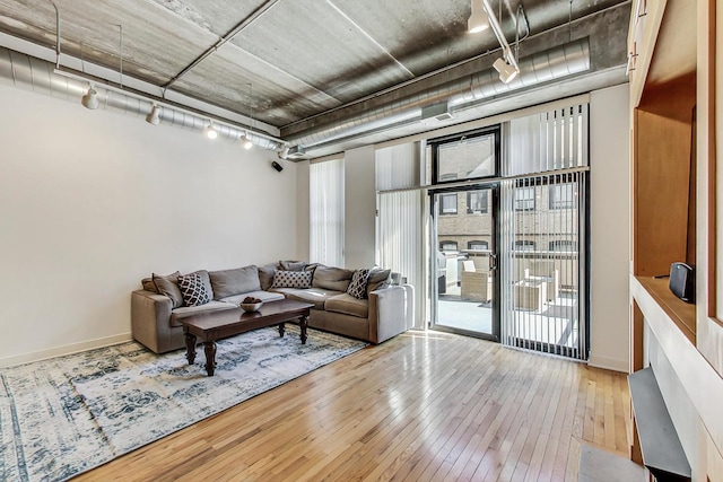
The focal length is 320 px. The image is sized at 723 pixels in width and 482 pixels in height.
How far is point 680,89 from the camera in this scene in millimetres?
1482

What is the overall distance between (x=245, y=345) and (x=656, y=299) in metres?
4.10

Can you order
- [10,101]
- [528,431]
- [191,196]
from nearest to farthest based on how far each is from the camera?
1. [528,431]
2. [10,101]
3. [191,196]

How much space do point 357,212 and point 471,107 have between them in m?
2.59

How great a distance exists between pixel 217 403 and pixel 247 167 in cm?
422

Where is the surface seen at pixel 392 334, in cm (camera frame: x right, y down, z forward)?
(43, 131, 447)

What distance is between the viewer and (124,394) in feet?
9.36

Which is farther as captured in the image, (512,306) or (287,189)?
(287,189)

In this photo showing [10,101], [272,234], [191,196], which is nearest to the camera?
[10,101]

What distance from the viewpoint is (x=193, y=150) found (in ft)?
16.5

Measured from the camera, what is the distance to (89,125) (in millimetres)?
4012

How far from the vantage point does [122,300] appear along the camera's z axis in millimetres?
4293

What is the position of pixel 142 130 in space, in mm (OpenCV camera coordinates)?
(-3058, -1549, 4465)

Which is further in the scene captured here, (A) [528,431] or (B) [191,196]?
(B) [191,196]

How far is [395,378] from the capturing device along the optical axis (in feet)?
10.6

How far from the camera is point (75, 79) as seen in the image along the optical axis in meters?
3.28

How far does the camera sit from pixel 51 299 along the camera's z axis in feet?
12.4

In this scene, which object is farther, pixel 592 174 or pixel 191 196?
pixel 191 196

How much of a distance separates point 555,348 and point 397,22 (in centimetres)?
394

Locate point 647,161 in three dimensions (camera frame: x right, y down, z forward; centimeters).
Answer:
(153, -42, 171)

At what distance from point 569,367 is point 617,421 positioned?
105 centimetres

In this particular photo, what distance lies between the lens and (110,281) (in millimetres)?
4191

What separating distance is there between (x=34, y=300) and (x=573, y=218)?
623cm
